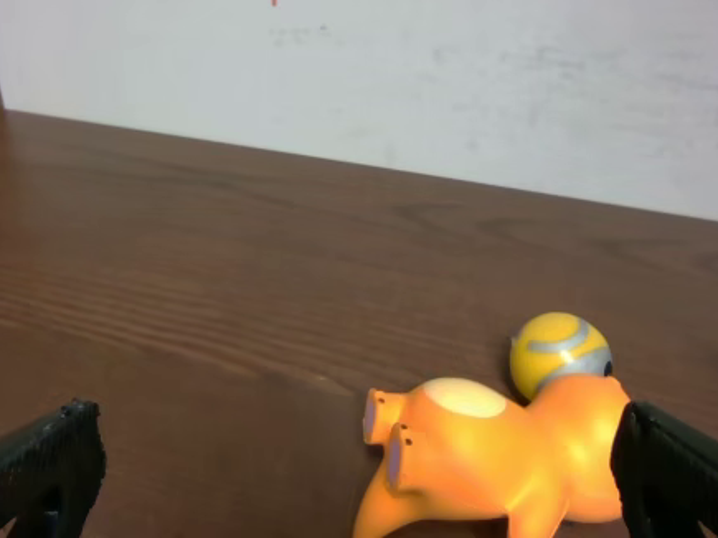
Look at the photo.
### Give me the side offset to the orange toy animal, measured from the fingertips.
Centering the tool tip on the orange toy animal calls for a sideways translation of 0.057m to the right.

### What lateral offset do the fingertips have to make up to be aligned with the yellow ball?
Taken left-right from the claw, the yellow ball is located 0.119m to the right.

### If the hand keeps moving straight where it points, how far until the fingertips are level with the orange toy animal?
The forward distance from the fingertips along the gripper's pointing direction to the orange toy animal is 0.088m.

